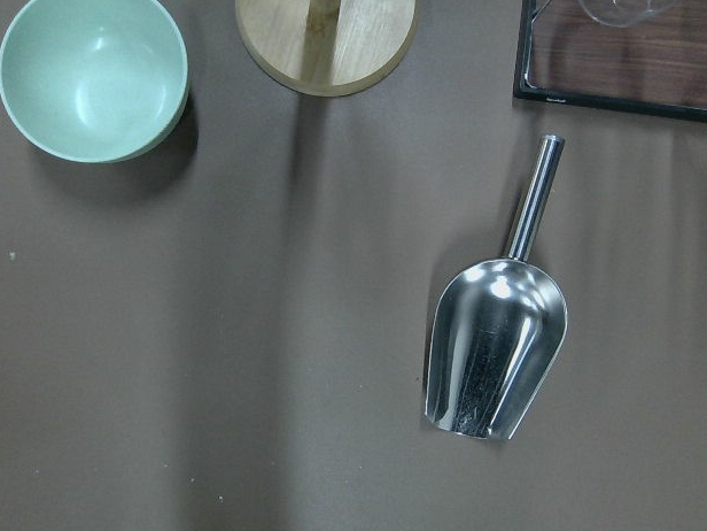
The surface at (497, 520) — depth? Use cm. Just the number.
42.7
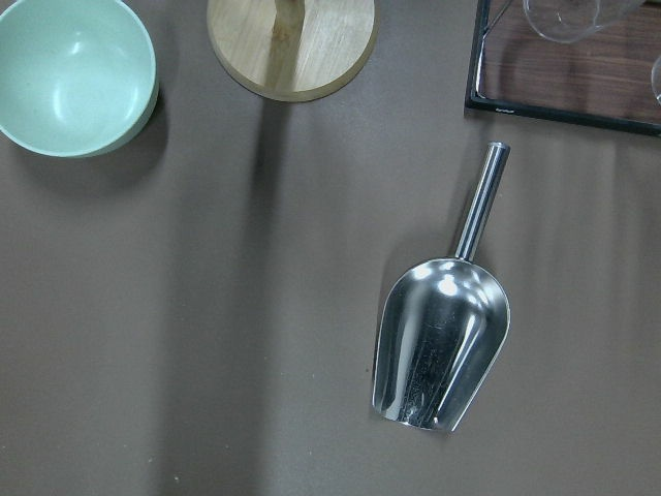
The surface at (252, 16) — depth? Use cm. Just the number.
41.3
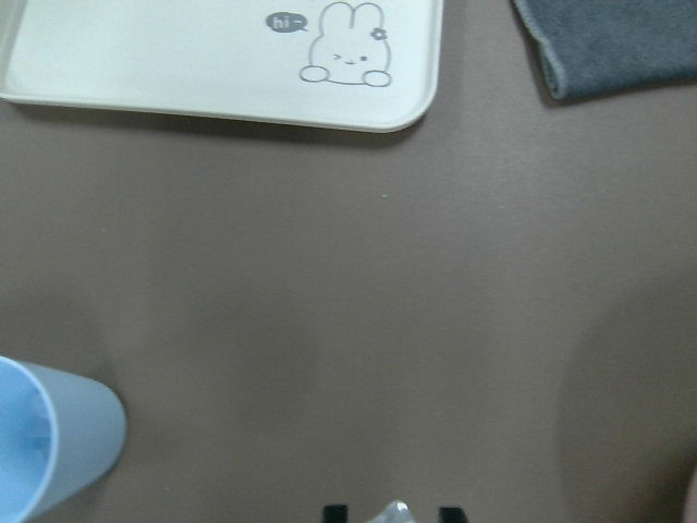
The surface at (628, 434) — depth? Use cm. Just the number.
27.3
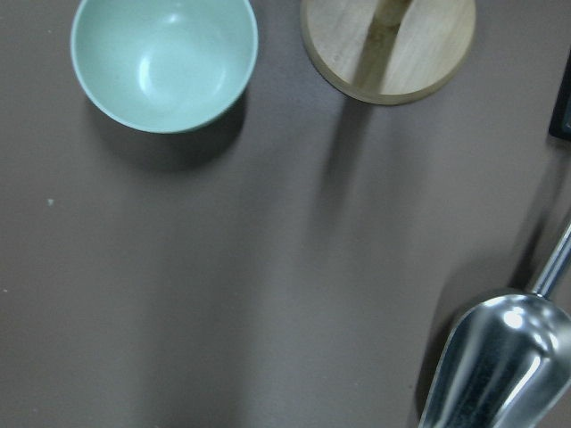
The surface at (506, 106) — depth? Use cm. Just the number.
35.6
